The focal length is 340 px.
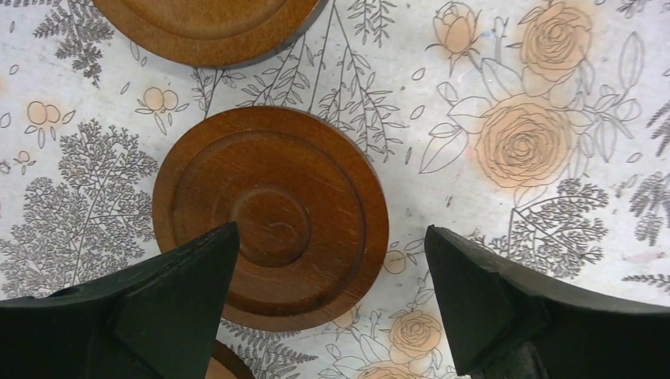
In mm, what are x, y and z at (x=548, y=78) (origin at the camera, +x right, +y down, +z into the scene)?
(86, -47, 137)

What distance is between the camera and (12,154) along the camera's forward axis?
0.167 metres

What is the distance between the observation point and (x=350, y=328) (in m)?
0.178

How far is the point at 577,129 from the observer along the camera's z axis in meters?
0.141

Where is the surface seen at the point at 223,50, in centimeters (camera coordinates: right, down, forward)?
(-4.5, -5.7, 13.4)

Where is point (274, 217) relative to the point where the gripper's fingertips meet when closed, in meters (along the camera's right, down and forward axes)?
(-0.027, -0.007, 0.009)

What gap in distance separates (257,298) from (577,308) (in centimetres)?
14.2

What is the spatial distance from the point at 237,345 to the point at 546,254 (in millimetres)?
166

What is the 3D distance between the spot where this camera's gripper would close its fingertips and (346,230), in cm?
1.0

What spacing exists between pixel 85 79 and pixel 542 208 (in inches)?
8.49

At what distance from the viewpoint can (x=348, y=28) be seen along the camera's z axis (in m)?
0.138

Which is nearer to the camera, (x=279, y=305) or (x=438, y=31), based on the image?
(x=438, y=31)

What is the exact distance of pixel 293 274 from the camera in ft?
0.544

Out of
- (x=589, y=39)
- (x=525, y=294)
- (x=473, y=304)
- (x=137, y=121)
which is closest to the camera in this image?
(x=525, y=294)

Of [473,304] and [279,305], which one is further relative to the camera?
[279,305]

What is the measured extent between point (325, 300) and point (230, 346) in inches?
2.60

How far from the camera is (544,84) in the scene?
5.43 inches

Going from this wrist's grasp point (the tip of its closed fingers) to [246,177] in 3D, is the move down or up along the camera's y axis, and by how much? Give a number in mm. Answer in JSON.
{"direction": "up", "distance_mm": 26}

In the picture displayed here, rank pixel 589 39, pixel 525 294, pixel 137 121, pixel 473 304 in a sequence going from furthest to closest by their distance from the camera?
pixel 137 121
pixel 589 39
pixel 473 304
pixel 525 294

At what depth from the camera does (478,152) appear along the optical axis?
148 mm

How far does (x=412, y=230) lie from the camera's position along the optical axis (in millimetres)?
160

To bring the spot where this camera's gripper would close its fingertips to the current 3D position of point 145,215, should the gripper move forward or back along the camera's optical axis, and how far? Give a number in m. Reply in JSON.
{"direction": "forward", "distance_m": 0.021}

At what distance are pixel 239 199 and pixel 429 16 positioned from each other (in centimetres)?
11.3

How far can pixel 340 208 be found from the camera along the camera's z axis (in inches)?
6.06

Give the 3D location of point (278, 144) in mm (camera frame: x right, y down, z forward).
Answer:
(-25, -21, 148)

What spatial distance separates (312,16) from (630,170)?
15.0 cm

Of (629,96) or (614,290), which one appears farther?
(614,290)
